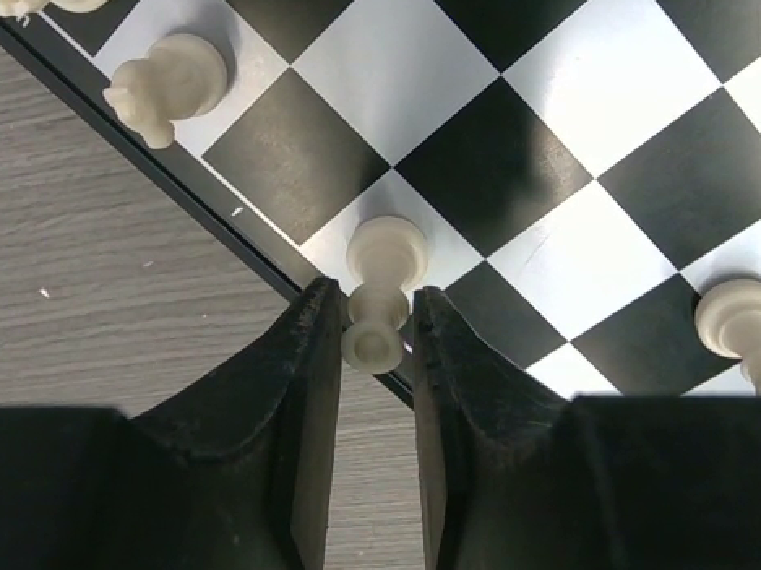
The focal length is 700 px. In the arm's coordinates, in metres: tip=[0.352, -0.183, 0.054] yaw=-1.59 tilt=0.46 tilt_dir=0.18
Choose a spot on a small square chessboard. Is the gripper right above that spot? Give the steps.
Small square chessboard: pixel (664, 47)
Where the gripper would land: (372, 294)
Offset right in the picture ~ 0.057 m
Offset up in the picture ~ 0.050 m
Picture right, in the arm's axes = (cos(yaw), sin(yaw)) = (cos(-1.59), sin(-1.59)) = (-0.019, -1.000)
Picture up, in the arm's axes = (-sin(yaw), cos(yaw)) = (1.000, -0.019)
Move = offset right * picture right + offset up * picture up = 0.057 * (-0.019, -1.000) + 0.050 * (1.000, -0.019) = (0.049, -0.058) m
New position = tip + move = (0.352, -0.183) + (0.049, -0.058) = (0.401, -0.241) m
Length of the move = sqrt(0.049**2 + (-0.058)**2) = 0.076 m
Lined up (within 0.02 m)? 0.076 >= 0.02, so no
